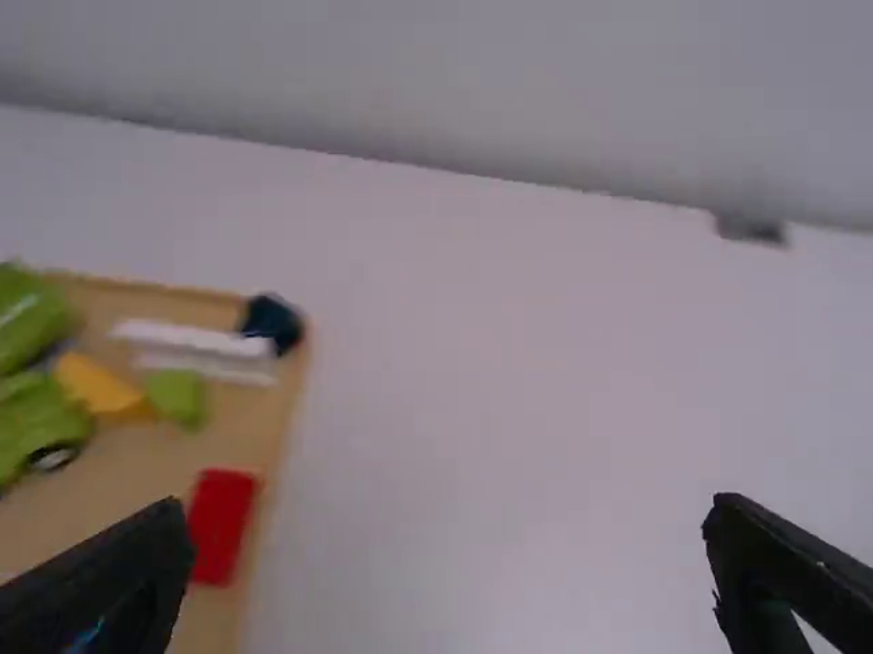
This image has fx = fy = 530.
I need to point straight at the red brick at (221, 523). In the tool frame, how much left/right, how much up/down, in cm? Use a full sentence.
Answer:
To line the gripper up with the red brick at (221, 523) in its own frame, it should move 13.4 cm left and 16.6 cm down.
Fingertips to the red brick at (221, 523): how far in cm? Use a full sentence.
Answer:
The red brick at (221, 523) sits 26.7 cm from the gripper's fingertips.
